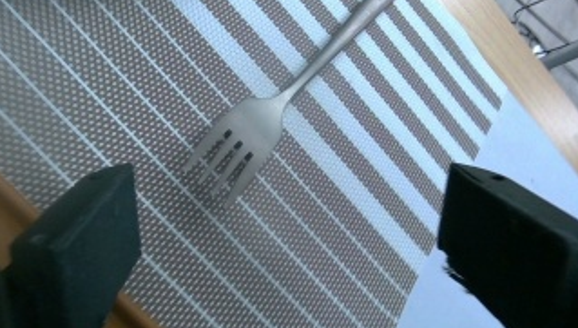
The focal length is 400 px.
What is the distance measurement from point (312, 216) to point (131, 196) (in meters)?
0.086

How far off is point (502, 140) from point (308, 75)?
13.2cm

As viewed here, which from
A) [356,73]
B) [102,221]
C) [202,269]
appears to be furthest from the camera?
[356,73]

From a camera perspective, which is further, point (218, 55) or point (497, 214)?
point (218, 55)

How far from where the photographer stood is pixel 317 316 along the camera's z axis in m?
0.151

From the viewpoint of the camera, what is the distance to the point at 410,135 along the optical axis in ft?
0.652

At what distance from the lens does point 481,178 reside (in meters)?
0.092

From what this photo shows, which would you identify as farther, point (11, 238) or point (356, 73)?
point (356, 73)

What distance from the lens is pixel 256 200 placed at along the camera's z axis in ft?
0.486

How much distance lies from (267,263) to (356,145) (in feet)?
0.223

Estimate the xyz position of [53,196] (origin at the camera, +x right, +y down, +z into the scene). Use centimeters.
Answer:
(-7.1, 1.0, 11.3)

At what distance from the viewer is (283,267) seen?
148 mm

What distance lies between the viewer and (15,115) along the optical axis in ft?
0.368

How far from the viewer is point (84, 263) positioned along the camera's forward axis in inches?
2.62

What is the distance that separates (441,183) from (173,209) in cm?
13.4

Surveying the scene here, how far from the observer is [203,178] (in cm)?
13.9

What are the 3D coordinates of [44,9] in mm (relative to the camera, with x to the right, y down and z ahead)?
(-81, -51, 123)

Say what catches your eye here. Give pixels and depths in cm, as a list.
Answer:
- fork (281, 100): 16.2 cm
- striped placemat (95, 62): 12.8 cm
